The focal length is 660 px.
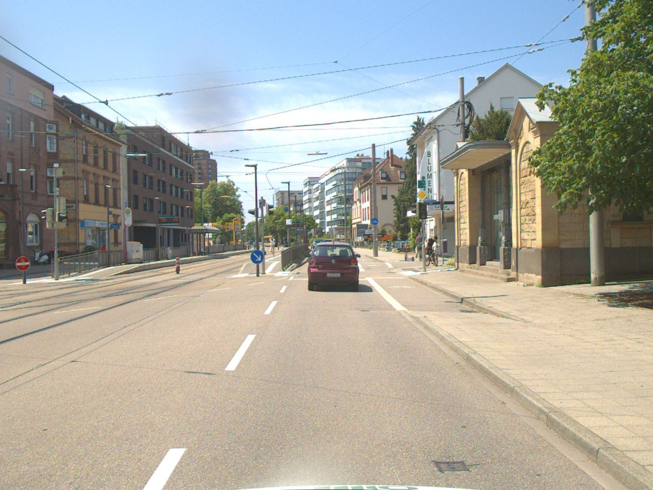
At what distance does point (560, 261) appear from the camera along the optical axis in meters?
18.7

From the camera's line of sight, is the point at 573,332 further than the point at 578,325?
No

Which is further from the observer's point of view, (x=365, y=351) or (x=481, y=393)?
(x=365, y=351)

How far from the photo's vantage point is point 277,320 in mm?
12297

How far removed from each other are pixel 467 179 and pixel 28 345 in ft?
69.3

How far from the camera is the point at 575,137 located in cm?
1546

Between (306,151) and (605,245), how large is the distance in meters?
40.0

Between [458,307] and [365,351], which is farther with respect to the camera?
[458,307]

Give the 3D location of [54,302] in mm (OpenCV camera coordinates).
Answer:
(-7306, 1480, 17742)

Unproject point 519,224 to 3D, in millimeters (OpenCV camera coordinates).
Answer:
(6191, -616, 21059)

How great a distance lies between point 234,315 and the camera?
43.2 ft

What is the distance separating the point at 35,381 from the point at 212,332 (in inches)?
149

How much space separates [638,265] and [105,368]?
1587cm

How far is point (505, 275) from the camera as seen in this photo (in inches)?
847

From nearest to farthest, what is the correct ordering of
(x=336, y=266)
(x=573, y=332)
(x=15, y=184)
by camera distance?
(x=573, y=332)
(x=336, y=266)
(x=15, y=184)

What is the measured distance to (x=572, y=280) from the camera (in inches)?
720

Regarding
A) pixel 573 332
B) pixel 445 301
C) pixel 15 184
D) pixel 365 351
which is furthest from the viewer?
pixel 15 184

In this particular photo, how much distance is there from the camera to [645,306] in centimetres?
1240

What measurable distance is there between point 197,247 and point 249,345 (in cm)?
6135

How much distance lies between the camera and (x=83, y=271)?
1405 inches

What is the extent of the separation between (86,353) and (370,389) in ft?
14.7

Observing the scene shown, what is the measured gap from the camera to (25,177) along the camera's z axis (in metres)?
50.7

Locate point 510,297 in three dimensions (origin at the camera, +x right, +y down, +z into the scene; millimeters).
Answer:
(4494, 1211, 16046)
